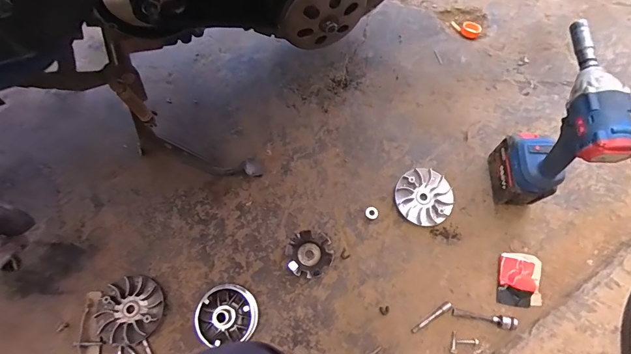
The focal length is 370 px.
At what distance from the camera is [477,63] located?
32.45 inches

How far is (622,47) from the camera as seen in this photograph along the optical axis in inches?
33.23

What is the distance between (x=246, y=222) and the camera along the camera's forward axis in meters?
0.689

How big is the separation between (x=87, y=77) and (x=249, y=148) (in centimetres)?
29.8

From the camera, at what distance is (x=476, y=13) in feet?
2.907

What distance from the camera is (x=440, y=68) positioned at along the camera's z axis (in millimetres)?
812

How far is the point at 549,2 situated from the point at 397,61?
43.8 centimetres

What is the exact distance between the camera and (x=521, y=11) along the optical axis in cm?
88.6

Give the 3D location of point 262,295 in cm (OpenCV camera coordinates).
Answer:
(-9.4, 20.9, 64.7)

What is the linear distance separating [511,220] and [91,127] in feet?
2.991

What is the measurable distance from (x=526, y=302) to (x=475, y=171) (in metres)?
0.255

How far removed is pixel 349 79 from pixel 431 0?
32.0 centimetres

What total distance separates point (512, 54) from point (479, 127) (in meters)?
0.217

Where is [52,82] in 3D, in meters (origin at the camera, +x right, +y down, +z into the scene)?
(-0.347, -0.125, 0.483)

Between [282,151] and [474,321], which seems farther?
[282,151]

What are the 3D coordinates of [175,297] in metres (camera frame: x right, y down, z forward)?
(-0.245, 0.211, 0.642)

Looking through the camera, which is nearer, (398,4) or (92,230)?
(92,230)

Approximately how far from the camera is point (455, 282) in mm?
663

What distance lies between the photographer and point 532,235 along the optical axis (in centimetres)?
69.1

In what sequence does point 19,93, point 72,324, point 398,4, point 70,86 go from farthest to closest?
point 398,4, point 19,93, point 72,324, point 70,86

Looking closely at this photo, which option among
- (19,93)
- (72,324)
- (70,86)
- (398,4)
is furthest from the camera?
(398,4)

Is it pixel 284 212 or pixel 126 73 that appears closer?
pixel 126 73

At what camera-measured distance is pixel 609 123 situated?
1.501ft
